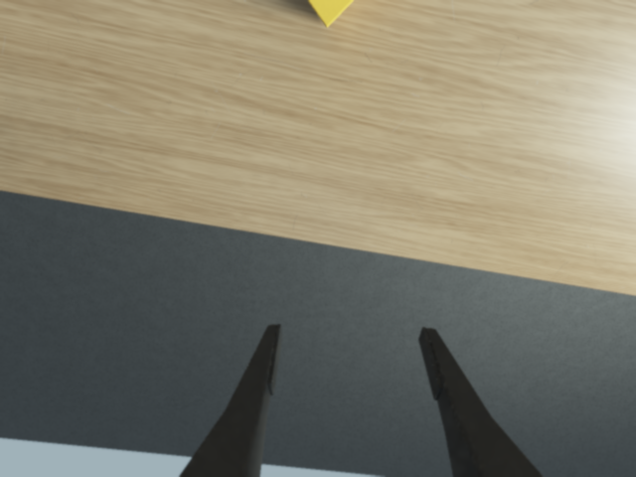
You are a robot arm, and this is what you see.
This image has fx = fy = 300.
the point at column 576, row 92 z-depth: 16.8cm.
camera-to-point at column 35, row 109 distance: 18.5cm.
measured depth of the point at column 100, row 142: 19.6cm.
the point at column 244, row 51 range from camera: 16.1cm.
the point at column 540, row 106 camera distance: 17.3cm.
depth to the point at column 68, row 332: 202.0cm.
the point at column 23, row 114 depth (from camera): 18.7cm.
